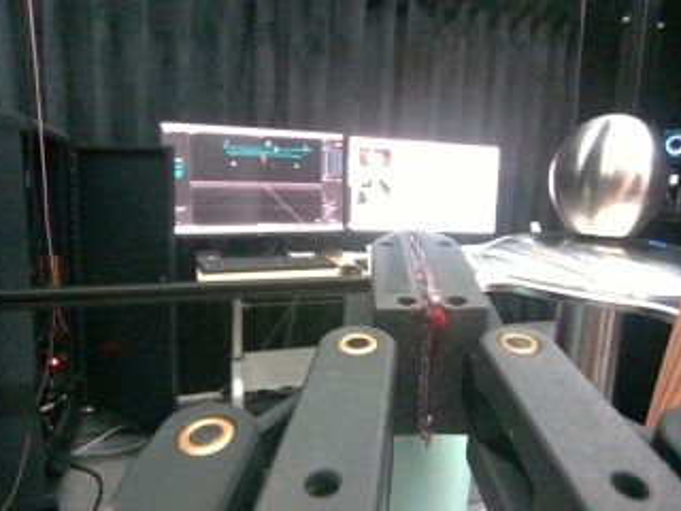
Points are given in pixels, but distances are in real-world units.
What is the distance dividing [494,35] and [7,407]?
93.08 inches

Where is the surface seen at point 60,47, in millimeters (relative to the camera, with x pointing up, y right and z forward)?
(736, -990, 1691)

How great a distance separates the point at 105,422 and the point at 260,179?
3.974 ft

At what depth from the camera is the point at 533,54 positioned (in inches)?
89.03

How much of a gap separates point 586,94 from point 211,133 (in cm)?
117.3

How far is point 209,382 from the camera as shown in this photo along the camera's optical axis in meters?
2.053

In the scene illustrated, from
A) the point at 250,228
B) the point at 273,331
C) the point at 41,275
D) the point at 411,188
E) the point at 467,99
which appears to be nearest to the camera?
the point at 41,275

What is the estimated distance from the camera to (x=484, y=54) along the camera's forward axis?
217.9 centimetres

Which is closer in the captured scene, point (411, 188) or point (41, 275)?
point (41, 275)

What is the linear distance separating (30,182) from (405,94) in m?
1.495

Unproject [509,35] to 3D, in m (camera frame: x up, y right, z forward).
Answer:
(1.077, 0.828, 2.204)

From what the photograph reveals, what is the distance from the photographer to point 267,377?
5.554 feet

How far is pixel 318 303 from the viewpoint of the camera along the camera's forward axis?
194.3cm

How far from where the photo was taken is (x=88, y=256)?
1.698m

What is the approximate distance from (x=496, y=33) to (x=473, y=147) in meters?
0.831

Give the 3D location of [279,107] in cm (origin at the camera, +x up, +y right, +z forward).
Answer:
(61.6, -25.0, 194.3)

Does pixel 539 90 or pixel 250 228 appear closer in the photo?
pixel 250 228

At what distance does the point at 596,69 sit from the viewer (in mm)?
1368

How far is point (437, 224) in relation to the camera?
68.81 inches

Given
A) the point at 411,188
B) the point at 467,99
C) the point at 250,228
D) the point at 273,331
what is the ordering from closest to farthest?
1. the point at 250,228
2. the point at 411,188
3. the point at 273,331
4. the point at 467,99

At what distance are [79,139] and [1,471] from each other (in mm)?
1113

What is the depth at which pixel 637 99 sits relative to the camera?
4.294 feet

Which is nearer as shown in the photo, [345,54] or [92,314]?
[92,314]
